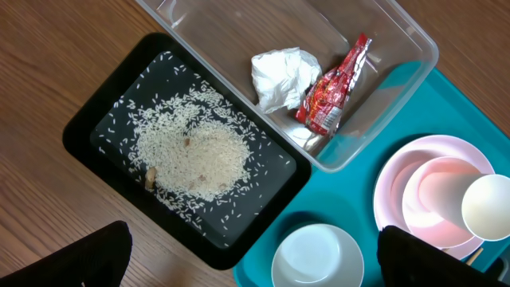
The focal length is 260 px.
The planar move that aligns the end effector with the bowl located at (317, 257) is 89 millimeters right and 236 millimeters down.
Measured sideways from the fingers, the position of the black tray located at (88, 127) is 221 millimeters left.
To grasp the crumpled tissue, the jaws have to slide right.
Relative to the camera, the crumpled tissue sits at a depth of 317 millimeters.
The remaining forward travel before the fingers are even with the black tray is 242 millimeters.
In the gripper's frame, the crumpled tissue sits relative to its pointing line, up or down, at 8 millimeters up.
To center on the red packet, the arm must translate right.
